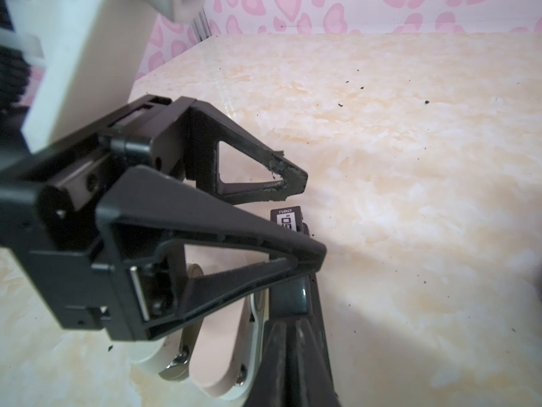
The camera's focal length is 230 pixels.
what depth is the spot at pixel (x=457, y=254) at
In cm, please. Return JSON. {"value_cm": 15.4}
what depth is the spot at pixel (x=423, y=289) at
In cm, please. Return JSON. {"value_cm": 14.6}
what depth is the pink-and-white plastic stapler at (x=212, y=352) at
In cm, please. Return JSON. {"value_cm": 11.9}
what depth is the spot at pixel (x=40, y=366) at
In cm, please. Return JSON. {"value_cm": 17.7}
